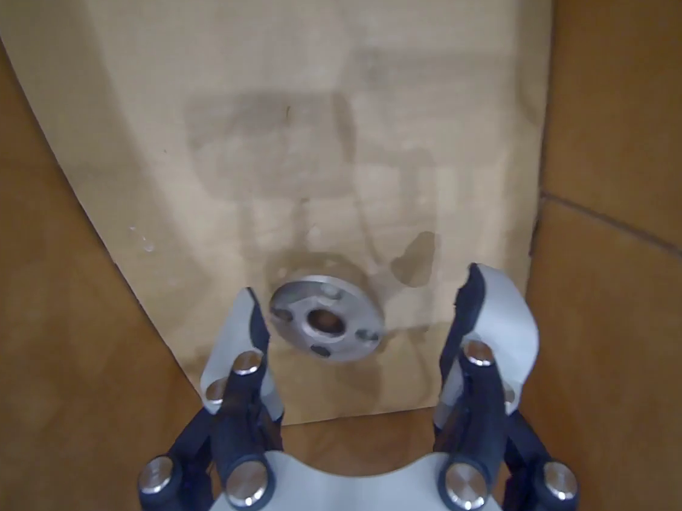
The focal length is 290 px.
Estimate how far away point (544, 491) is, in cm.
6.5
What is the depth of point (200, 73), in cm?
10.6
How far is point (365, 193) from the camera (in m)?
0.133
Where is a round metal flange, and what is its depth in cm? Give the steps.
Position in the image: (325, 323)
Endpoints: (272, 297), (382, 336)
Apparent size = sqrt((382 - 272)^2 + (336 - 297)^2) = 117 px
Real size: about 6.1 cm
Distance from the camera = focal length * real size / apparent size = 290 * 6.1 / 117 = 15.1 cm
